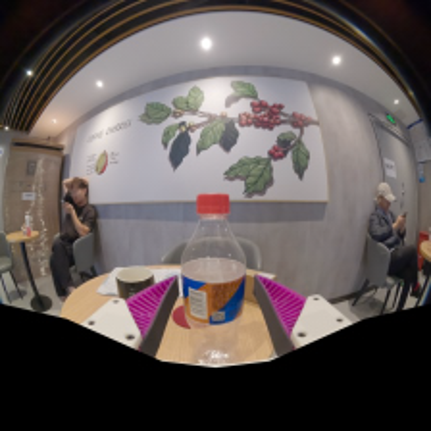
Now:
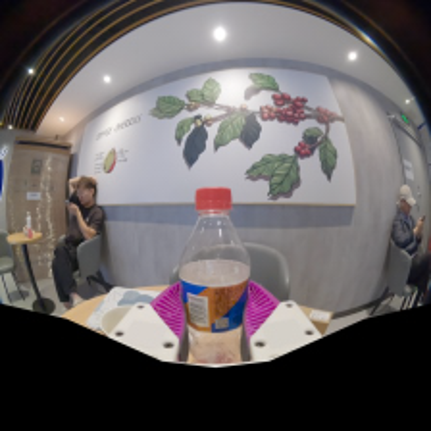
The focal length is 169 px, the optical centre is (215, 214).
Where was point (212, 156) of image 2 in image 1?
[195, 159]
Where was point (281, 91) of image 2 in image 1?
[260, 98]
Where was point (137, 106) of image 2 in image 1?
[127, 111]
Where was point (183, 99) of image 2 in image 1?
[170, 106]
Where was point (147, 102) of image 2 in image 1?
[136, 108]
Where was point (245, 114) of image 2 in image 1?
[225, 121]
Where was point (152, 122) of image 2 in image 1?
[141, 127]
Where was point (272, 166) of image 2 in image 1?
[247, 168]
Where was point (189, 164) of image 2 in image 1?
[174, 166]
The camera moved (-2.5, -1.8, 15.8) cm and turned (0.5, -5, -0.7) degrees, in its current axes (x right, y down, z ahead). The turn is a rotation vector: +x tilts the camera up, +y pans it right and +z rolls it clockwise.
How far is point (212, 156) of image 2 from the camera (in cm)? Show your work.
Same point in image 1: (195, 159)
Lens distortion: small
Corrected for the turn = (195, 159) rotated by (-0.5, 5, 0.7) degrees = (211, 161)
Parallax in y = 161 - 156 = 5 px, too small to triangulate
Depth ≈ 116.4 cm
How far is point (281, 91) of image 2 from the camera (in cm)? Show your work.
Same point in image 1: (260, 98)
Lens distortion: too large to triangulate
Depth ≈ 98.4 cm
